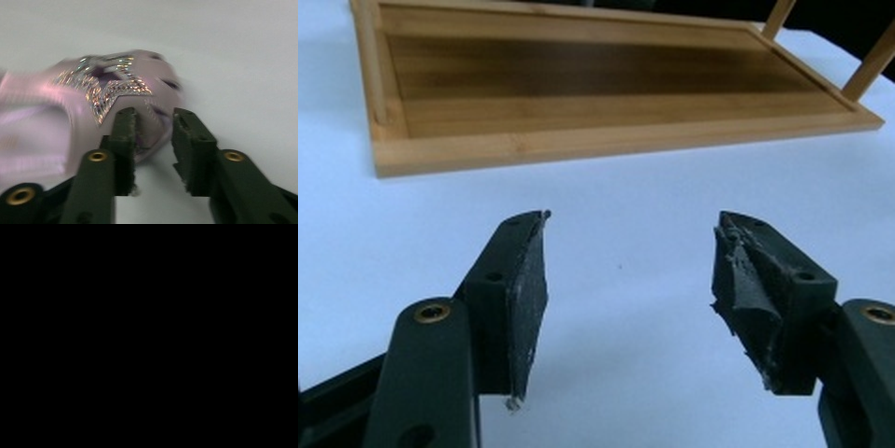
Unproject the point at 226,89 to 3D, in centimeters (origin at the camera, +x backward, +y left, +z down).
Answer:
(-14.8, -5.5, -1.6)

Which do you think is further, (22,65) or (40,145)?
(22,65)

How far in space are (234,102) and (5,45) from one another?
221mm

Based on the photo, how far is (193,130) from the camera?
81 millimetres

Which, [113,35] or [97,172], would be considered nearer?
[97,172]

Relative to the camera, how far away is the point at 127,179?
0.076 m

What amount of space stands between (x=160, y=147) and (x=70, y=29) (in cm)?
15.7

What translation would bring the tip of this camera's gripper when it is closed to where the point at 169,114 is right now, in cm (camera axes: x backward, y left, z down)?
(-0.1, -1.0, -0.7)

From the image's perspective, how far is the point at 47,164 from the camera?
12.0 cm

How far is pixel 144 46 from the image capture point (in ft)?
0.576

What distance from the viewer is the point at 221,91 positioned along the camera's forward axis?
0.147 meters

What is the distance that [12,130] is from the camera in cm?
13.9

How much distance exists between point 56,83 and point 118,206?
0.291ft

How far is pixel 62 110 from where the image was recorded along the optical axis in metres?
0.136

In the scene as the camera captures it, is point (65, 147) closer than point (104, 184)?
No

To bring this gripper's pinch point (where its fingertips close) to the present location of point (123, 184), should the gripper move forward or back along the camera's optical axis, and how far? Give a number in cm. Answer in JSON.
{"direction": "back", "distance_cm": 3.7}

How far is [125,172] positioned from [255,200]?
0.042 m

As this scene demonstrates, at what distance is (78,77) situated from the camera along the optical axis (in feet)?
0.420

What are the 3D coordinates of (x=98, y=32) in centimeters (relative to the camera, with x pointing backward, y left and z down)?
(-19.1, 4.9, -7.6)

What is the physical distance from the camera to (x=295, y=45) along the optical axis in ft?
0.527

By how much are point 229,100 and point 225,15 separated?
0.291 ft

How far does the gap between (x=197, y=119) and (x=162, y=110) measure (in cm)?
2.6

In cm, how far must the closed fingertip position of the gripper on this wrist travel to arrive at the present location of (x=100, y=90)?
3.7

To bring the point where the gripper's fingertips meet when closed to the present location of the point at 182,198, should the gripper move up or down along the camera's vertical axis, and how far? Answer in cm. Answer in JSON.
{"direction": "down", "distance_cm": 4.0}

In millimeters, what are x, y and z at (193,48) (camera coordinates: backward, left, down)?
(-169, -36, -52)

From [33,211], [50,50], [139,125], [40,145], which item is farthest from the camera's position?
[50,50]

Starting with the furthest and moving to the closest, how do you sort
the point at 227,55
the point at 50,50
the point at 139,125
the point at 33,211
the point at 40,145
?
the point at 50,50 > the point at 227,55 > the point at 40,145 > the point at 139,125 > the point at 33,211
